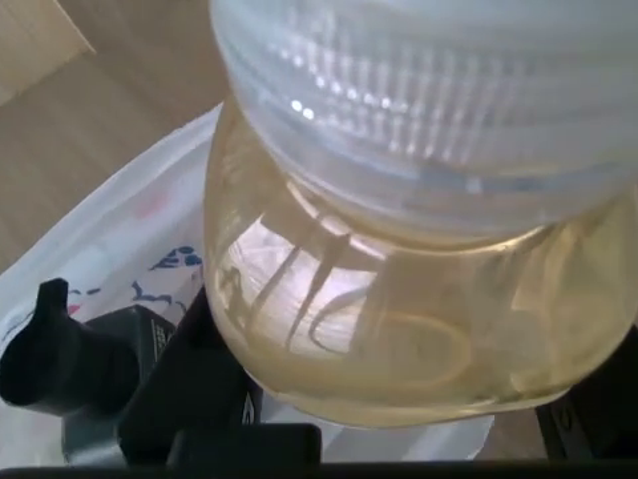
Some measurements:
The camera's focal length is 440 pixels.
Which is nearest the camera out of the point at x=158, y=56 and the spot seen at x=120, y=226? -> spot seen at x=120, y=226
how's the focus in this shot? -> a bit soft and blurry
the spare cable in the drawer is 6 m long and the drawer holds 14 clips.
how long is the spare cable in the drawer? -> the spare cable is 6 m long.
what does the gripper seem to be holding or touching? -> it seems to have a clear container of pale yellow liquid, though the contact points are hidden.
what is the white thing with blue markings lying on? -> a brown wood-look surface
